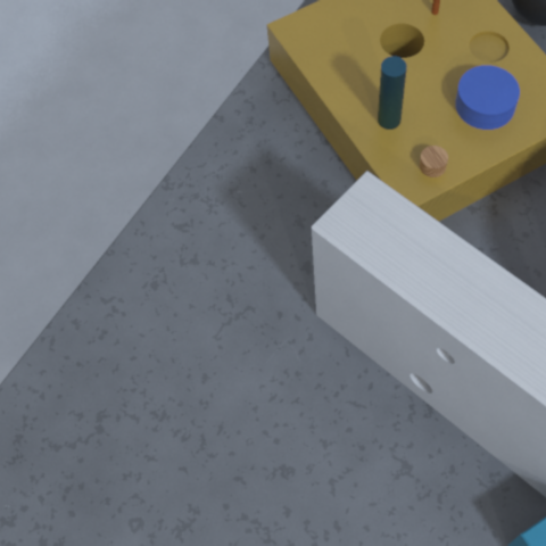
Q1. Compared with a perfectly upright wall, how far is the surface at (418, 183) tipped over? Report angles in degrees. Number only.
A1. 90

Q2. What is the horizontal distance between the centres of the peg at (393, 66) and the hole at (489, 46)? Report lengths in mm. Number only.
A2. 96

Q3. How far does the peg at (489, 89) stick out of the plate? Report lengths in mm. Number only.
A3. 17

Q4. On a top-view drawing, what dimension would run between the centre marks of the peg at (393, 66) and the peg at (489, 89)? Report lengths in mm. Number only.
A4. 67

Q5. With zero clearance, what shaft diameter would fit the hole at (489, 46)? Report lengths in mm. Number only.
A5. 28

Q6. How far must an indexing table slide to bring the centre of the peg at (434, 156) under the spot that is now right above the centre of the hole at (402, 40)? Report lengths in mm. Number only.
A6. 107

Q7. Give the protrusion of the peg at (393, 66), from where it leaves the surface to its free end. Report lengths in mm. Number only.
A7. 55

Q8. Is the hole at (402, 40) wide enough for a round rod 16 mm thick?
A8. Yes.

